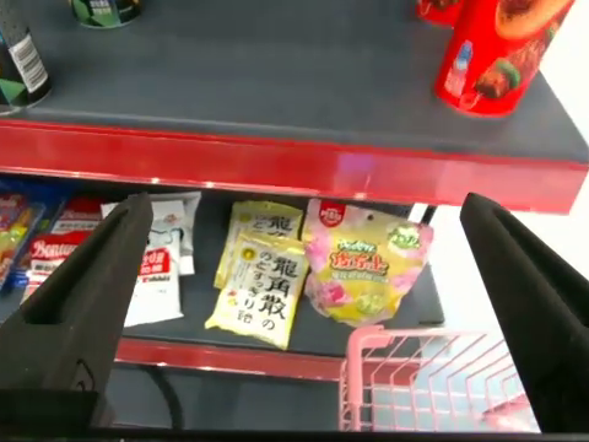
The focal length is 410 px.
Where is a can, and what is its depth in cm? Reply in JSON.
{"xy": [504, 28], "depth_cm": 26.3}
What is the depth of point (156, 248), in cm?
67.1
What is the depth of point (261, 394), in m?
0.92
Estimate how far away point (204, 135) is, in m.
0.29
